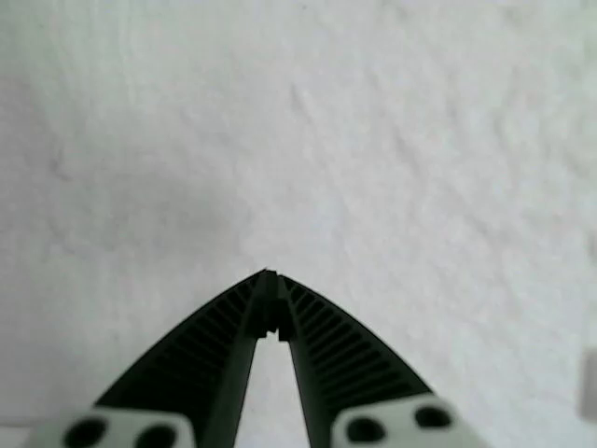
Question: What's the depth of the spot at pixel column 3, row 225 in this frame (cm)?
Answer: The camera is 16.3 centimetres from the spot at pixel column 3, row 225.

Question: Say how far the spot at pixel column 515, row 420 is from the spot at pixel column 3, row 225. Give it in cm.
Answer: Approximately 21.1 centimetres.

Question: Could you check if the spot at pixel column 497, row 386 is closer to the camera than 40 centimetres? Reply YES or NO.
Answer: YES

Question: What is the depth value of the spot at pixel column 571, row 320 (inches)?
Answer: It's 6.1 inches away.

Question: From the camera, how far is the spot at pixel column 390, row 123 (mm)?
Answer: Depth: 146 millimetres.

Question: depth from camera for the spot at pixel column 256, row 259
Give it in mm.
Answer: The spot at pixel column 256, row 259 sits about 158 millimetres away.

